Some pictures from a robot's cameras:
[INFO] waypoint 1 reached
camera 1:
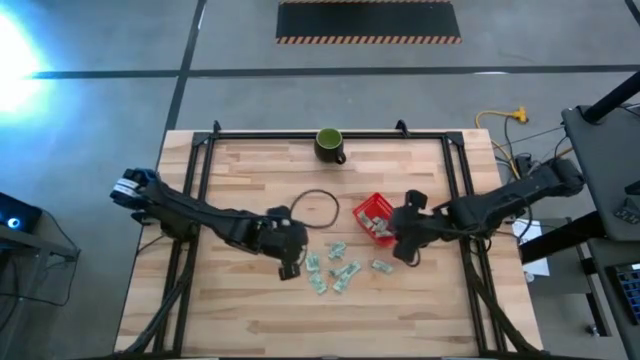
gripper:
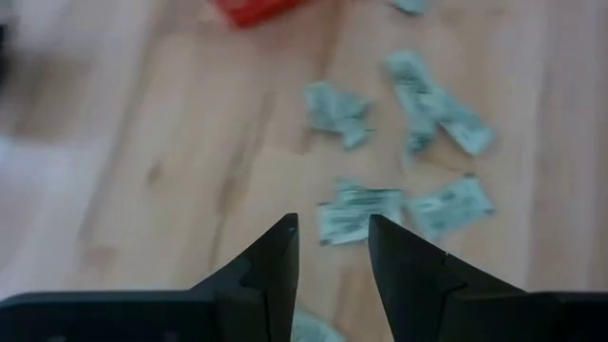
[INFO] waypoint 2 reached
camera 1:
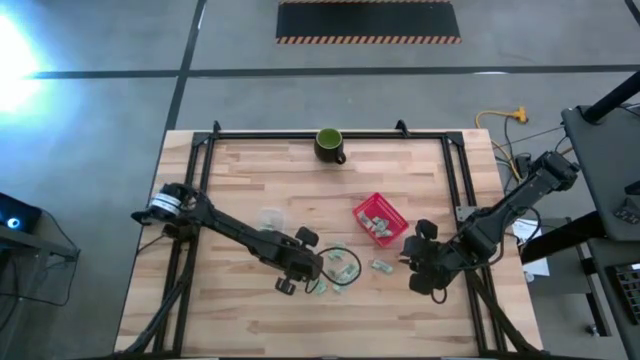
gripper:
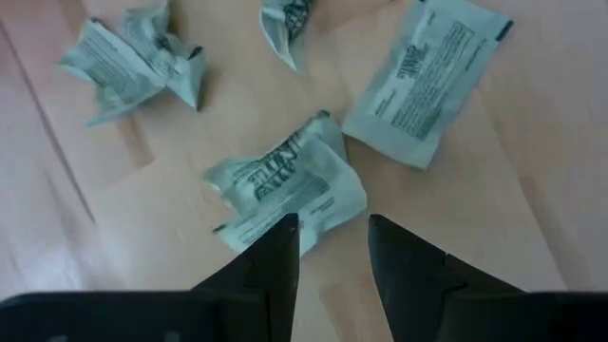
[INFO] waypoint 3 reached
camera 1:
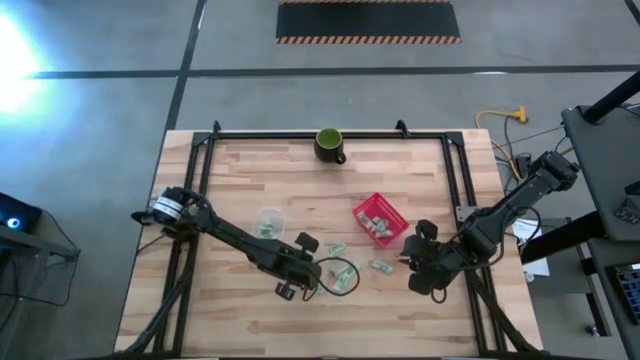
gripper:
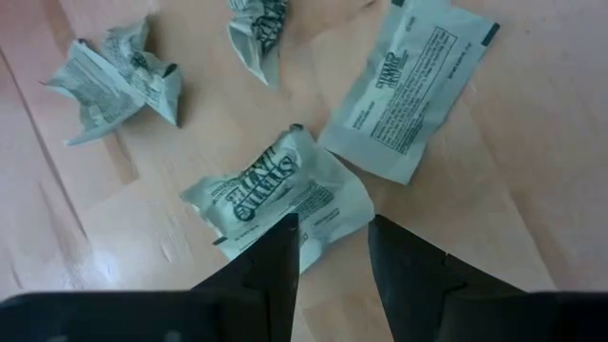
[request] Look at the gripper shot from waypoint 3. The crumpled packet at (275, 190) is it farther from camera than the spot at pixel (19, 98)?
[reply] No.
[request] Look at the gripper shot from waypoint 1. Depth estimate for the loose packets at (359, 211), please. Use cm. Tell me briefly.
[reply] Maybe 23.5 centimeters.
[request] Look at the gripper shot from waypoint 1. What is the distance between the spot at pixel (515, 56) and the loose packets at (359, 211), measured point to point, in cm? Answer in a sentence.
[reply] I'd say 19.2 centimeters.
